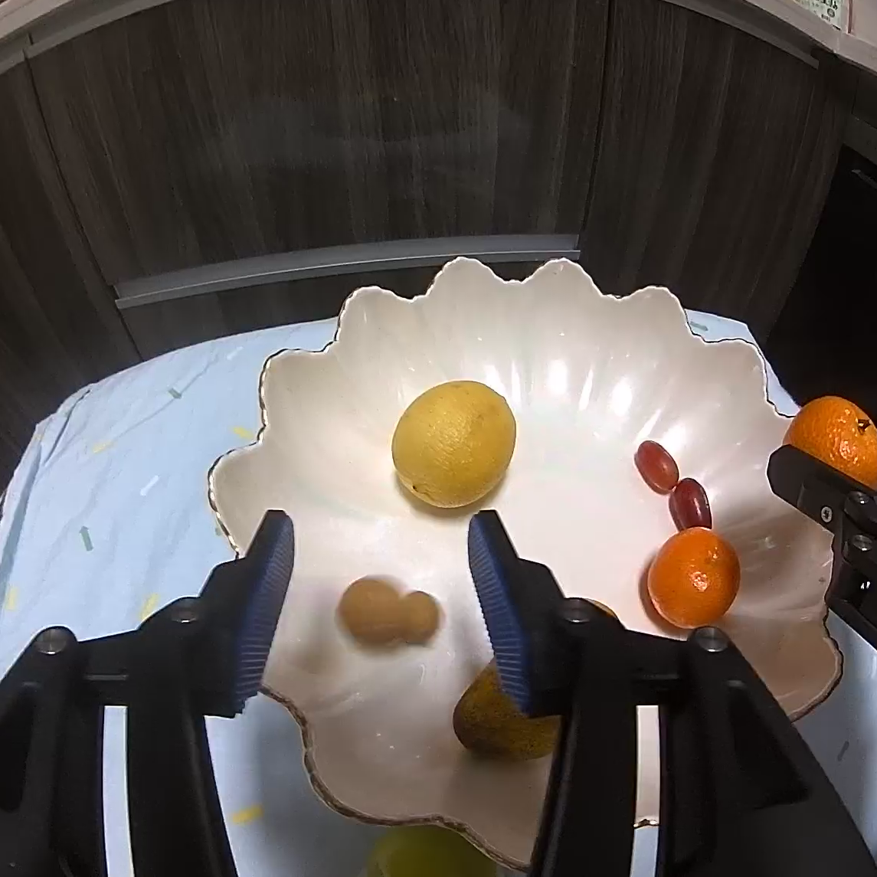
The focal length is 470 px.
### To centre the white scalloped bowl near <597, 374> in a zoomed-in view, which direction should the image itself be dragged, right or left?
Left.

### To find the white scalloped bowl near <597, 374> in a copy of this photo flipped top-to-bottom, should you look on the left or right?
Right.

